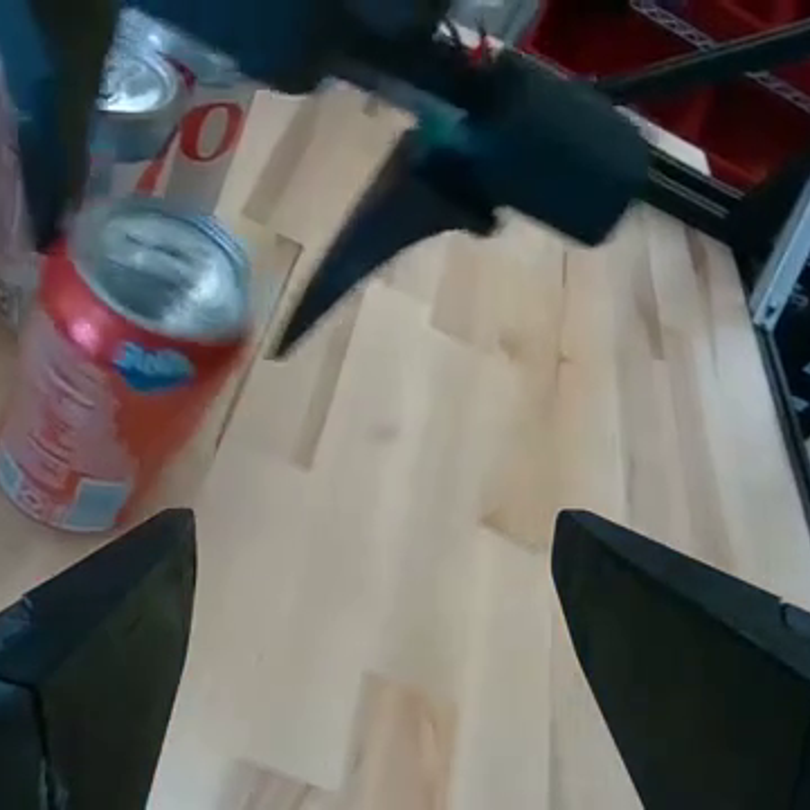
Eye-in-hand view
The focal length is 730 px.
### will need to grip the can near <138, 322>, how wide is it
Close to 5.9 centimetres.

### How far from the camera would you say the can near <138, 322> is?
The can near <138, 322> sits about 19.7 centimetres away.

